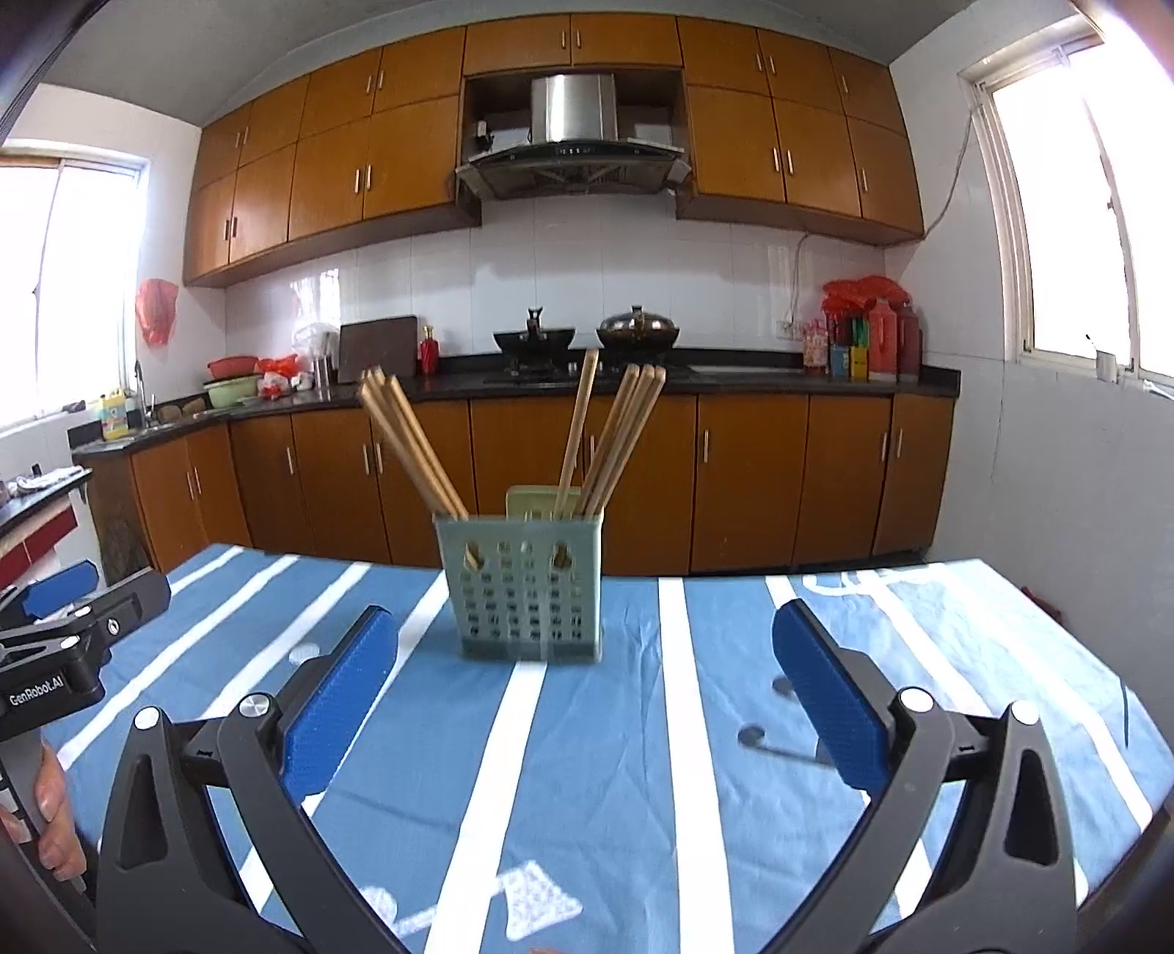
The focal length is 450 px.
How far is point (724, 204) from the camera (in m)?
1.524
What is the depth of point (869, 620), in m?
0.404
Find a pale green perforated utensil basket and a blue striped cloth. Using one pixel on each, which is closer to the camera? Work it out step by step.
Pale green perforated utensil basket: at (523, 571), depth ≈ 35.2 cm
Blue striped cloth: at (499, 806), depth ≈ 23.0 cm
Comparison: 23.0 < 35.2
Closer to the camera: blue striped cloth
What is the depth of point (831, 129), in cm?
129.4
